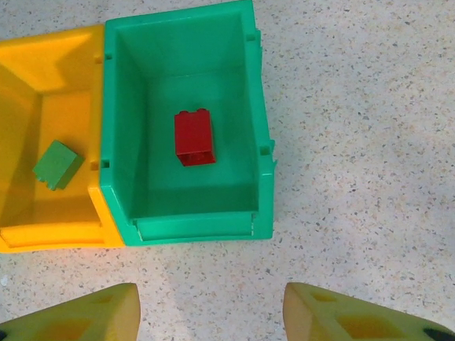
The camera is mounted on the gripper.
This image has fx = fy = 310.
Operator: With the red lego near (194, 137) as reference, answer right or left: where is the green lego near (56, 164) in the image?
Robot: left
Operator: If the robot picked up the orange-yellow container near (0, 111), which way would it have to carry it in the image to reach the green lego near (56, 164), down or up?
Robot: down
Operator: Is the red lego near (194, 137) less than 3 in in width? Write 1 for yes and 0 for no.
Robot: 1
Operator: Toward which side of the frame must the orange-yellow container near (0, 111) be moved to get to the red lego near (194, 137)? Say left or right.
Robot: right
